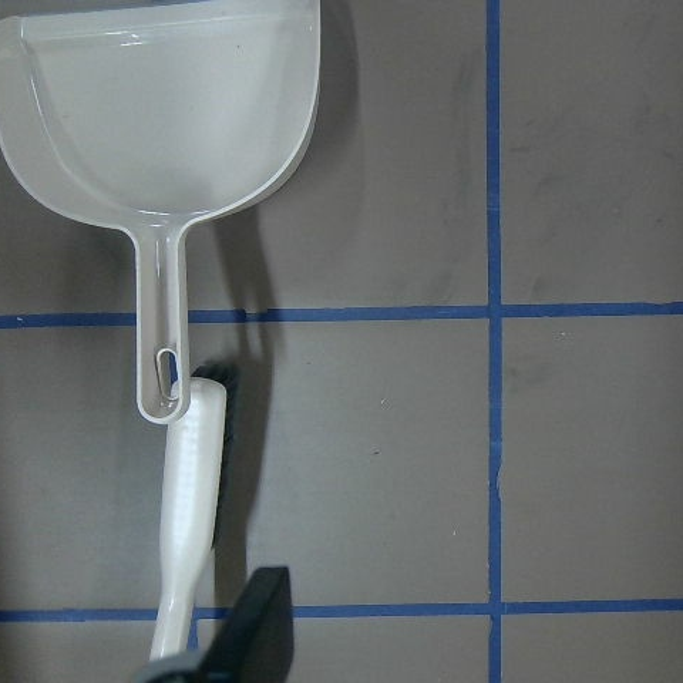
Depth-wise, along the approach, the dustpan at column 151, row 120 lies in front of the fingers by 34 cm.
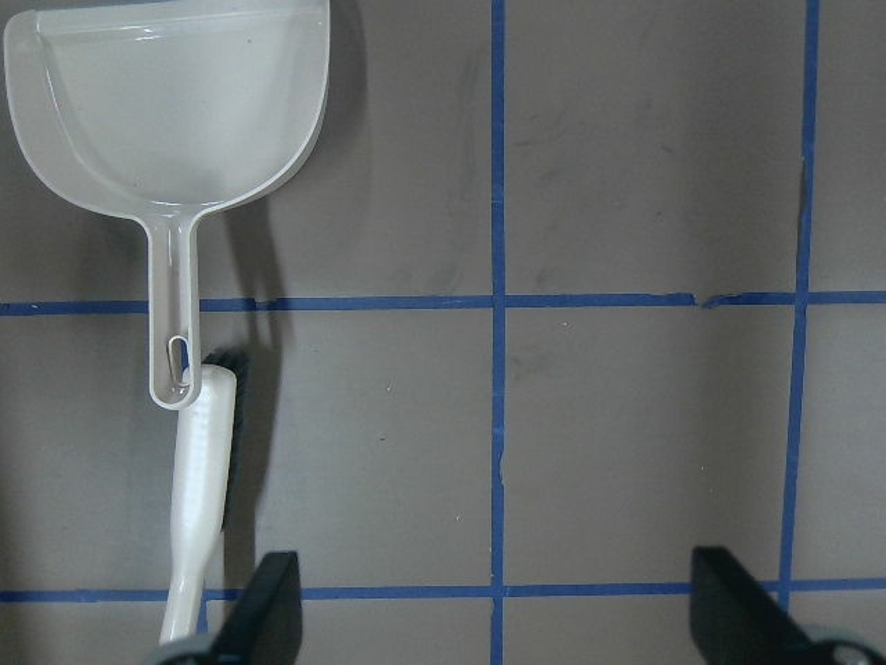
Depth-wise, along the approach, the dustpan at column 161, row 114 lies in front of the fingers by 34 cm.
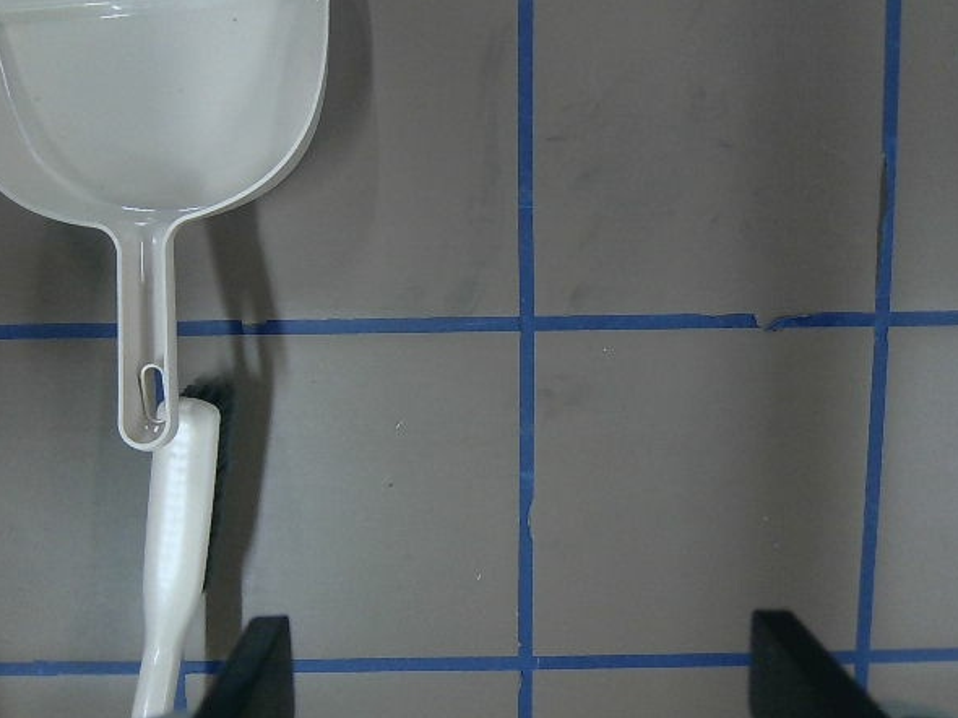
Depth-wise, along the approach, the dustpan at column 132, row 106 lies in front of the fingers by 34 cm.
